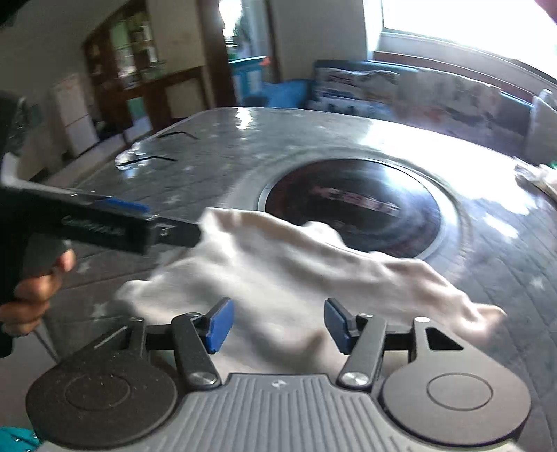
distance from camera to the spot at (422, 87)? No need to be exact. 50 inches.
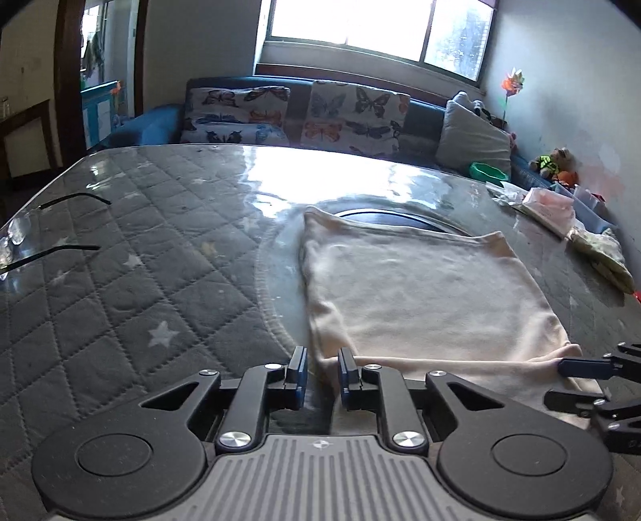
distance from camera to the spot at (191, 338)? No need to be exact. 8 inches.
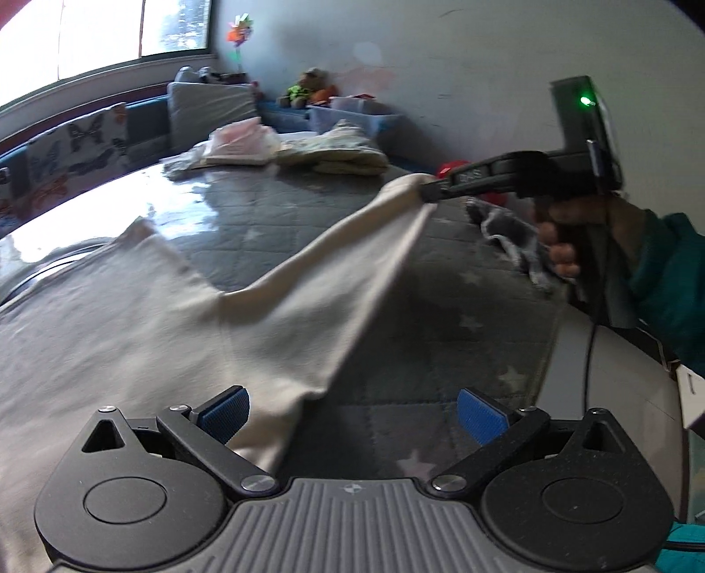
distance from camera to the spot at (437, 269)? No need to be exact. 13 inches.
